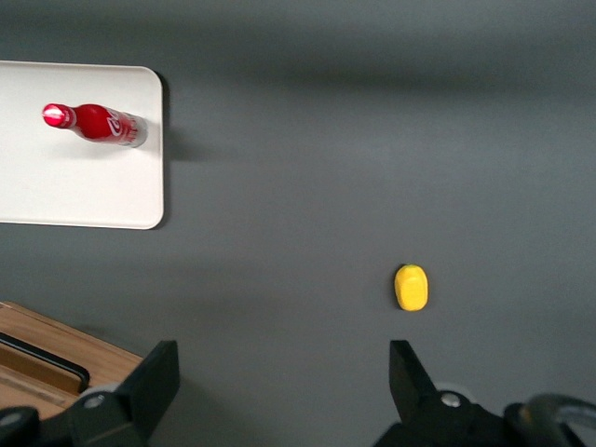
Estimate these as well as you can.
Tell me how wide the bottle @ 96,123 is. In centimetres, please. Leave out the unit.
4.8
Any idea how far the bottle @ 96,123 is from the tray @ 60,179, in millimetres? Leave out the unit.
213
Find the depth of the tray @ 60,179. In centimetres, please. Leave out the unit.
60.9
